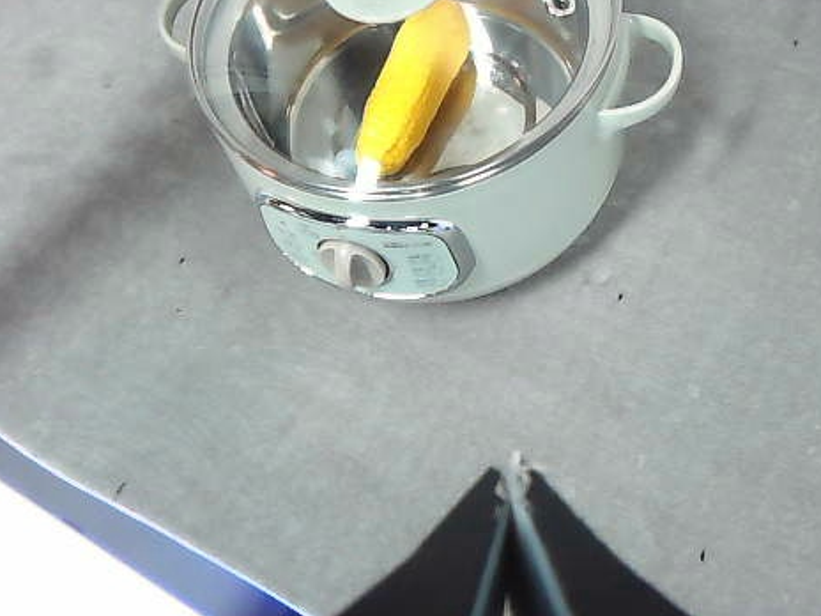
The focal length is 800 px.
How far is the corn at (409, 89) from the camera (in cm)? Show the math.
True span ≈ 4.0 cm
Opposite edges: (378, 74), (439, 105)
Span in the image = √((439 − 378)² + (105 − 74)²) = 68 px
Depth = focal length × true span ÷ span in the image = 800 × 4.0 ÷ 68 = 47.1 cm
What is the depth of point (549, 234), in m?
0.469
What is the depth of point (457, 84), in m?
0.518
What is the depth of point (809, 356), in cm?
48.3
